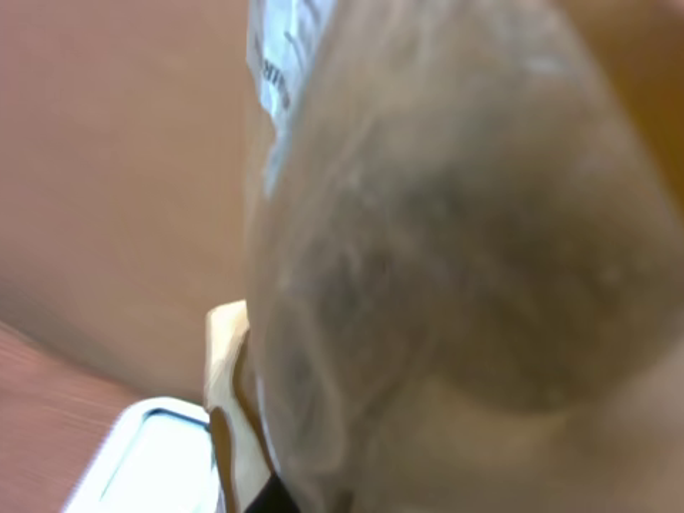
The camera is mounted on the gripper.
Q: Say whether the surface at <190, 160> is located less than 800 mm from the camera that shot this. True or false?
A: True
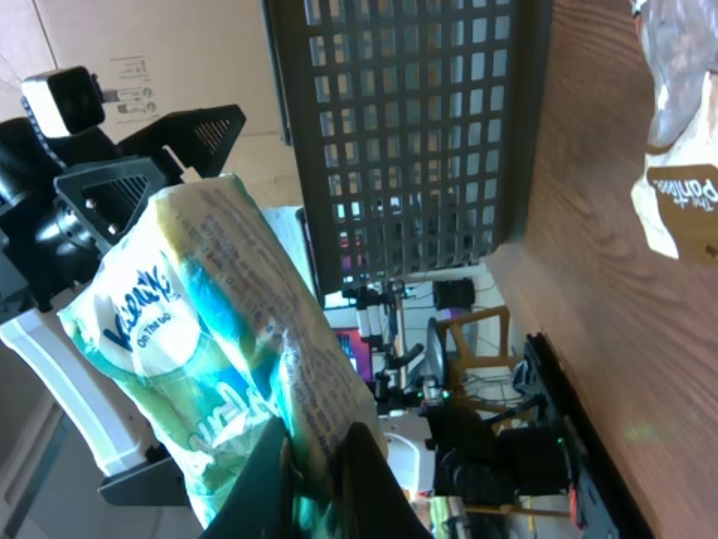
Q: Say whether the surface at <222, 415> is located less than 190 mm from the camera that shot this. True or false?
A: True
